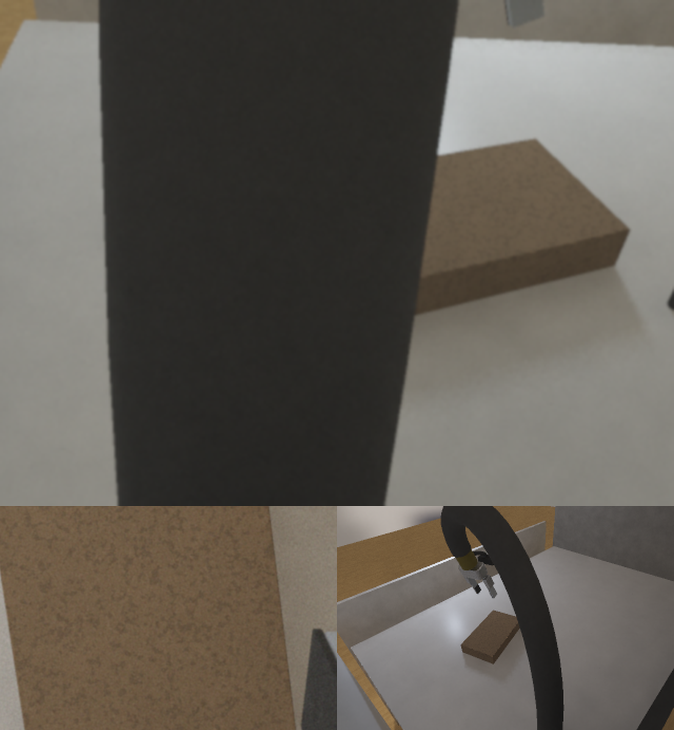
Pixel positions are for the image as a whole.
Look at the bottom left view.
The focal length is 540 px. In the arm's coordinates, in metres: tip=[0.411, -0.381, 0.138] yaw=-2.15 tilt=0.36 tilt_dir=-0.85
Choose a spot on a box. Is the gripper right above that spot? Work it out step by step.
Box: at (139, 579)
Going straight down, the gripper lands at: (131, 599)
Error right in the image ≈ 0.005 m
Error up in the image ≈ 0.011 m
Image right, in the arm's axes = (cos(yaw), sin(yaw)) = (cos(-2.15), sin(-2.15)) = (-0.547, -0.837)
Image up, in the arm's axes = (-sin(yaw), cos(yaw)) = (0.837, -0.547)
Move = error right · image right + error up · image up = 0.005 · (-0.547, -0.837) + 0.011 · (0.837, -0.547) = (0.006, -0.010) m
Goal = tip + move = (0.411, -0.381) + (0.006, -0.010) = (0.417, -0.391) m
Length of the move = √(0.006² + (-0.010)²) = 0.012 m
Lined up (within 0.02 m)? 0.012 < 0.02, so yes
